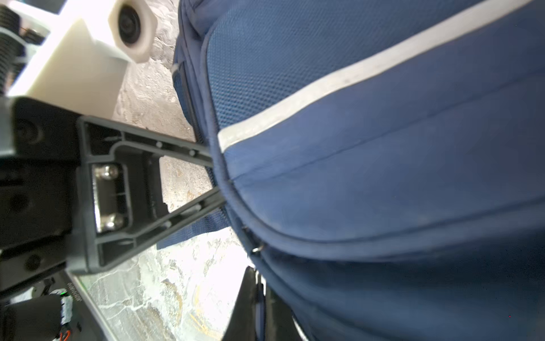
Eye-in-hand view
Estimate the distance between the camera and pixel [231, 272].
Answer: 22.5 cm
Is pixel [94, 16] nearer to the camera than pixel [320, 94], or the other way round?
Answer: pixel [320, 94]
Checking: how far is pixel [94, 16] from pixel [65, 243]?
Answer: 9.8 cm
What's the depth of pixel [201, 243] in this frame?
Answer: 24.8 cm
Could you estimate how far pixel [363, 50] is from the camera?
Answer: 6.6 cm
How far into the scene is pixel [113, 295], counting from the camera?
Answer: 28.5 cm
Depth reading at pixel [65, 243]?
Answer: 7.8 cm
